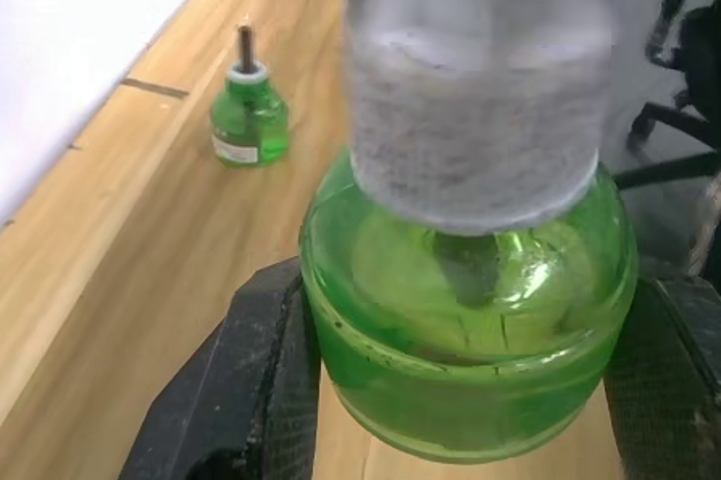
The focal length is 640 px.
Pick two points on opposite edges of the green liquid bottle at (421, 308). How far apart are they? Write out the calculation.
Actual span ~ 3.7 cm
Edges: (308, 299), (623, 324)
Span in the image = sqrt((623 - 308)**2 + (324 - 299)**2) = 316 px
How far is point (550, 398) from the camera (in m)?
0.075
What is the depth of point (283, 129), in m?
0.361
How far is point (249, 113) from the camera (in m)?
0.345
